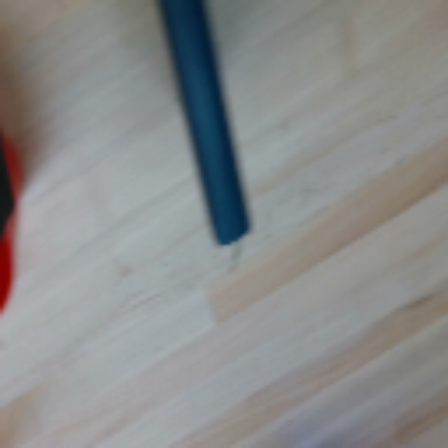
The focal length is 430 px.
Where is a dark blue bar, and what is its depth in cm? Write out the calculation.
Location: (204, 113)
Endpoints: (190, 123), (224, 115)
Apparent size = sqrt((224 - 190)^2 + (123 - 115)^2) = 35 px
Actual size ≈ 1.5 cm
Depth = focal length * actual size / apparent size = 430 * 1.5 / 35 = 18.4 cm
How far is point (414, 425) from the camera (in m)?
0.485
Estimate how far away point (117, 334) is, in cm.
37.3
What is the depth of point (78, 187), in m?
0.326
